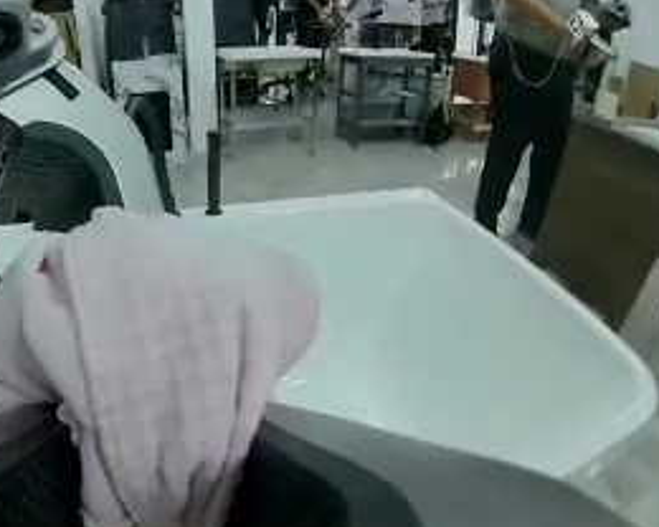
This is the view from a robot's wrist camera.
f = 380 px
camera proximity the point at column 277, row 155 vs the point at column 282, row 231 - The point at column 282, row 231
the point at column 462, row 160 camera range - 325 cm
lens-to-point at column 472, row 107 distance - 367 cm
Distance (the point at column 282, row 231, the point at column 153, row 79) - 195 cm
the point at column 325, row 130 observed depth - 352 cm
